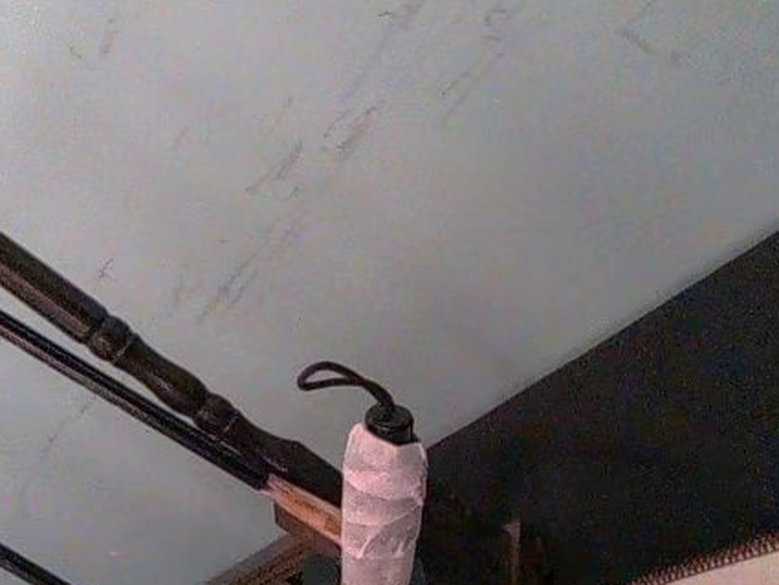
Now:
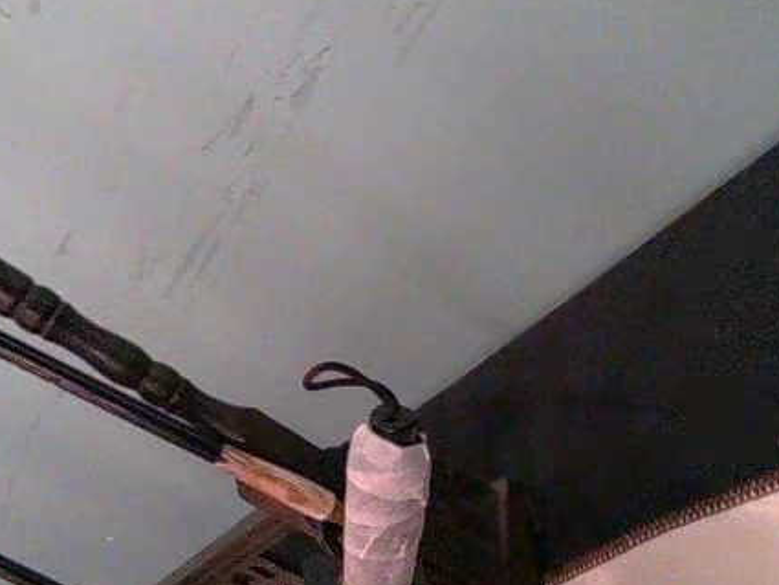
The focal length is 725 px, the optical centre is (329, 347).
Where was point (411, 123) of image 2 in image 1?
[448, 180]
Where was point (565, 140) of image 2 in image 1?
[591, 206]
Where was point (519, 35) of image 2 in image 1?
[556, 109]
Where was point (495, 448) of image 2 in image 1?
[507, 491]
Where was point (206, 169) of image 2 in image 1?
[249, 208]
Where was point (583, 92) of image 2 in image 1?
[611, 164]
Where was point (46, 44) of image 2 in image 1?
[111, 84]
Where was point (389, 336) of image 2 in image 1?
[409, 376]
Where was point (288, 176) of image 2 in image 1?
[327, 221]
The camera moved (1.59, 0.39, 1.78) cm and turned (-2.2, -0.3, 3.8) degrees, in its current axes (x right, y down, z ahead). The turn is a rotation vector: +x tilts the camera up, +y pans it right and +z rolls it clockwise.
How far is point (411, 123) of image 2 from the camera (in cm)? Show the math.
Same point in image 1: (448, 180)
Lens distortion: small
With the camera's turn undone = (448, 180) rotated by (2.2, 0.3, -3.8) degrees = (441, 143)
Shift in x = 441 - 411 = 30 px
Pixels from centre = 441 - 329 = 112 px
Depth = (focal length * move right - pixels from centre * move ahead) / shift = (725 * 1.59 - 112 * 1.78) / 30 = (1152.75 - 199.36) / 30 = 953.39 / 30 = 31.8 cm
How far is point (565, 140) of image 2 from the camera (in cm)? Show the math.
Same point in image 1: (591, 206)
Lens distortion: small
With the camera's turn undone = (591, 206) rotated by (2.2, 0.3, -3.8) degrees = (587, 159)
Shift in x = 587 - 565 = 22 px
Pixels from centre = 587 - 329 = 258 px
Depth = (focal length * move right - pixels from centre * move ahead) / shift = (725 * 1.59 - 258 * 1.78) / 22 = (1152.75 - 459.24) / 22 = 693.51 / 22 = 31.5 cm
